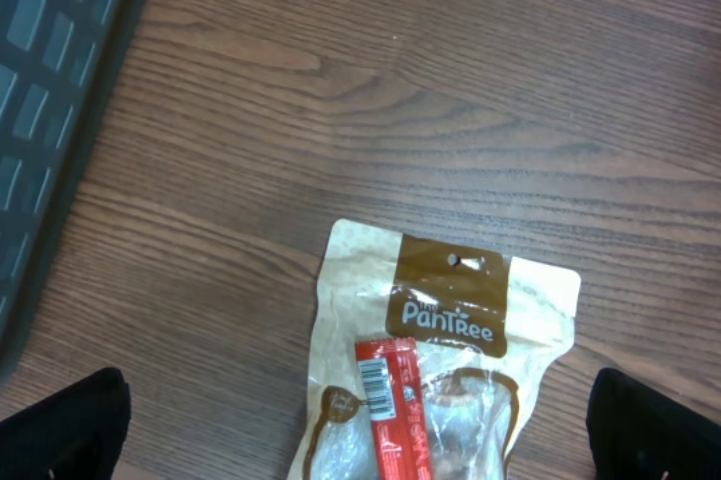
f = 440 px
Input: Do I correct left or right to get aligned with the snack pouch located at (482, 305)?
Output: The snack pouch located at (482, 305) lies to the gripper's right.
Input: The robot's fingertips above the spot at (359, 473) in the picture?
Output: Yes.
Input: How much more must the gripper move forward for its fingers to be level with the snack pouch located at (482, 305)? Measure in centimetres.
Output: Measured along the approach axis, the fingertips are short of the snack pouch located at (482, 305) by 14.3 centimetres.
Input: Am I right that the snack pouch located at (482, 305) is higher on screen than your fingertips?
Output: Yes.
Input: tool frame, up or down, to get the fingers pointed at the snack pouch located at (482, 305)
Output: In the gripper's own frame, pointing straight at the snack pouch located at (482, 305) requires the gripper to move down.
